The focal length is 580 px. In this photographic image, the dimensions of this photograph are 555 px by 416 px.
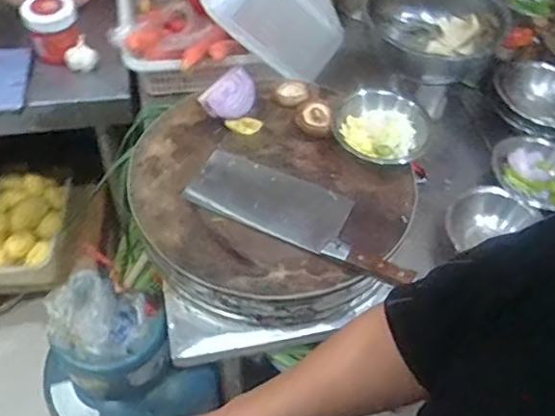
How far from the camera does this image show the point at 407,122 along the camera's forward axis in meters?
0.906

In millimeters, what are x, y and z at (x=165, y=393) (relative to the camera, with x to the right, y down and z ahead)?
(-193, 319, 986)

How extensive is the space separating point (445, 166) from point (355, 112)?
0.198m

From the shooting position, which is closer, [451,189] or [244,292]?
[244,292]

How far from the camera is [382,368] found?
0.520m

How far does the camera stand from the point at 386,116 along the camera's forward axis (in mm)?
912

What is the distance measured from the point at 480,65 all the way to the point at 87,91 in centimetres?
70.9

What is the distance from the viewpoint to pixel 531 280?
454 millimetres

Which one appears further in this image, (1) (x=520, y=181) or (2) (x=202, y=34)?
(2) (x=202, y=34)

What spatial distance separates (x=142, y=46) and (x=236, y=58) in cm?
16.0

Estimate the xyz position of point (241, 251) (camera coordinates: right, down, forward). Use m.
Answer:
(-0.049, 0.059, 0.779)

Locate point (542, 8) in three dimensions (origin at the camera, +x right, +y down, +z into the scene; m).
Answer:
(0.520, -0.391, 1.137)

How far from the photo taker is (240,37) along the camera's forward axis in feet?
3.132

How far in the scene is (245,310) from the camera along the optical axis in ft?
2.558

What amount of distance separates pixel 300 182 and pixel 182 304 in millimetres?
248

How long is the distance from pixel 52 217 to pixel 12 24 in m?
0.485

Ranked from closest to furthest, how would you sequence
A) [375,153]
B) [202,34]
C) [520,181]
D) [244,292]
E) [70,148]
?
[244,292] < [375,153] < [520,181] < [202,34] < [70,148]

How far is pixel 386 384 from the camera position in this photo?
51.7 centimetres

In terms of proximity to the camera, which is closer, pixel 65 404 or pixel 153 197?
pixel 153 197

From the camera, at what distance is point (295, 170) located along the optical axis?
876 mm

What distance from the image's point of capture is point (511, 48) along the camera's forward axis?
3.500 feet

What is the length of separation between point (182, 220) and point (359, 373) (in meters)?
0.374

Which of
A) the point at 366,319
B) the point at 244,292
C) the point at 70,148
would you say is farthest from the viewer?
the point at 70,148
